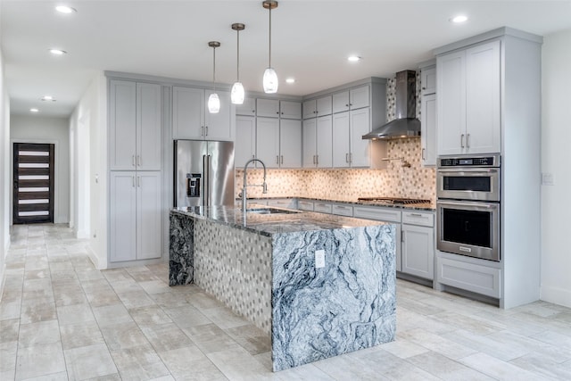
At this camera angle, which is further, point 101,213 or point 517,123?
point 101,213

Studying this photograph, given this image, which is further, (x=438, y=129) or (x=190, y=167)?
(x=190, y=167)

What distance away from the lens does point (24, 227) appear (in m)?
9.70

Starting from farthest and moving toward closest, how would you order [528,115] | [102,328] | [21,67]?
1. [21,67]
2. [528,115]
3. [102,328]

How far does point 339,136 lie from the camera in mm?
6414

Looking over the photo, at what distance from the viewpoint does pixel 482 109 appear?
4.11 meters

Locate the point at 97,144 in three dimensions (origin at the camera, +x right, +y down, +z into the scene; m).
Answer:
(-2.46, -0.60, 5.78)

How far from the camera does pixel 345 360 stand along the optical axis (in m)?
2.89

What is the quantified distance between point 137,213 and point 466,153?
4.05m

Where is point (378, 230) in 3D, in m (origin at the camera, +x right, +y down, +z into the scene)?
(0.66, 0.29, 3.14)

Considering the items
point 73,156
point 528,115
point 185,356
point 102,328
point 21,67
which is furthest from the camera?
point 73,156

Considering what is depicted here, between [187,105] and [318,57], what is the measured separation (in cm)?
210

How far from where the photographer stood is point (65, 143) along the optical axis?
10.5 metres

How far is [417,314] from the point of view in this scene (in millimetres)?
3828

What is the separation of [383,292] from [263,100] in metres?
4.45

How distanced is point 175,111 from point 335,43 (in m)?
2.60

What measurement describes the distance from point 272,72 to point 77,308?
2.77 metres

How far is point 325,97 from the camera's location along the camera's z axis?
671 centimetres

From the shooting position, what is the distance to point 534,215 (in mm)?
4203

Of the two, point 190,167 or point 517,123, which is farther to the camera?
point 190,167

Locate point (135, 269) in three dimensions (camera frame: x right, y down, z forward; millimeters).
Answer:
(-1908, 1008, 5602)

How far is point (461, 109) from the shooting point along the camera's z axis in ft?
14.1

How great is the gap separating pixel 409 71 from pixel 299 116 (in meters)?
2.28
